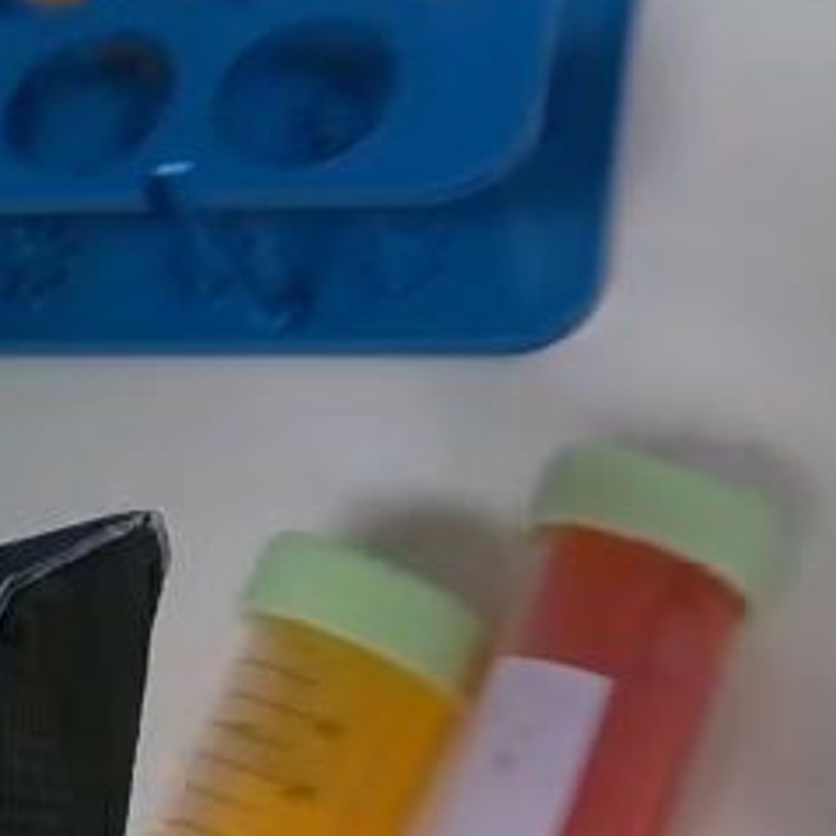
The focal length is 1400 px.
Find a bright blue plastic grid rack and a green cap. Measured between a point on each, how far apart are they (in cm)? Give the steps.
Bright blue plastic grid rack: pixel (267, 141), depth ≈ 20.4 cm
Green cap: pixel (306, 578), depth ≈ 18.9 cm
Difference in the image plane ≈ 6.4 cm
Depth difference = 20.4 - 18.9 = 1.5 cm
Total distance = sqrt(difference in the image plane^2 + depth difference^2) = sqrt(6.4^2 + 1.5^2) = 6.6 cm
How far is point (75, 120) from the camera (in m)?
0.218
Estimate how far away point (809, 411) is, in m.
0.210
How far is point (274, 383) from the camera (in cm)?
23.5
